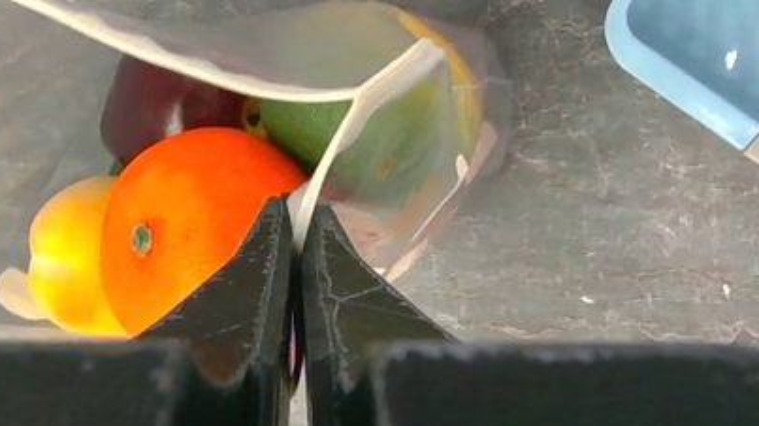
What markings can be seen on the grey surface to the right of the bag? Pale, irregular vein-like streaks
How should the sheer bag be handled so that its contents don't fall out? Grip the rim firmly and lift it slowly, keeping the opening facing up.
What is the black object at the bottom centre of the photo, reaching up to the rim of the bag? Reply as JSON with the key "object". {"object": "gripper"}
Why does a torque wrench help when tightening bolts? It lets you apply a set amount of turning force, so bolts are neither too loose nor overtightened.
What is the fingertip distance to the orange fruit at 185,215? approx. 7.5 cm
